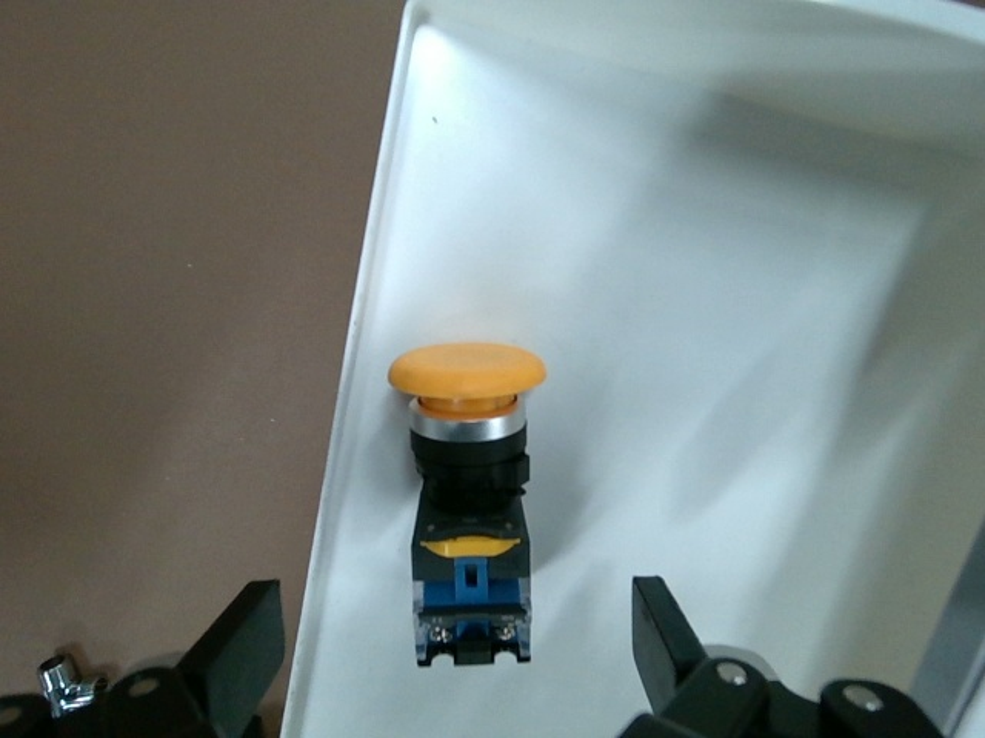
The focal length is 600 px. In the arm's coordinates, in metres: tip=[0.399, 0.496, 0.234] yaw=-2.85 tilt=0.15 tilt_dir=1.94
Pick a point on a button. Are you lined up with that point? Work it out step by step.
Button: pixel (464, 494)
Spot straight below the gripper: (457, 587)
Offset right in the image ≈ 0.003 m
Offset up in the image ≈ 0.026 m
Image right, in the arm's axes = (cos(yaw), sin(yaw)) = (cos(-2.85), sin(-2.85)) = (-0.958, -0.287)
Image up, in the arm's axes = (-sin(yaw), cos(yaw)) = (0.287, -0.958)
Move = offset right * image right + offset up * image up = 0.003 * (-0.958, -0.287) + 0.026 * (0.287, -0.958) = (0.005, -0.026) m
Goal = tip + move = (0.399, 0.496) + (0.005, -0.026) = (0.404, 0.470) m
Distance to move = sqrt(0.005^2 + (-0.026)^2) = 0.026 m
Lined up (within 0.02 m)? 0.026 >= 0.02, so no
